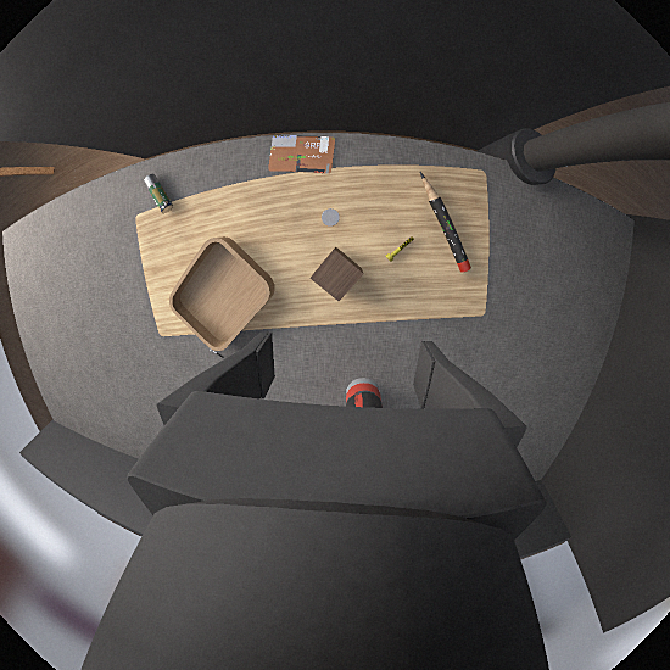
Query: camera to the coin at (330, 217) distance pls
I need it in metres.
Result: About 0.336m from the camera.
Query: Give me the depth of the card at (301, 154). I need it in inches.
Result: Roughly 12.0in from the viewpoint.
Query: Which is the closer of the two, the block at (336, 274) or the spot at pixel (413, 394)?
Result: That would be the block at (336, 274).
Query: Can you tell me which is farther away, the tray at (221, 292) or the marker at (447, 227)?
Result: Looks like the tray.
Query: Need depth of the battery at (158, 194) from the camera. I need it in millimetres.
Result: Roughly 308mm.
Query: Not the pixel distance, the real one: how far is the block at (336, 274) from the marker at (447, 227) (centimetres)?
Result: approx 16.2cm
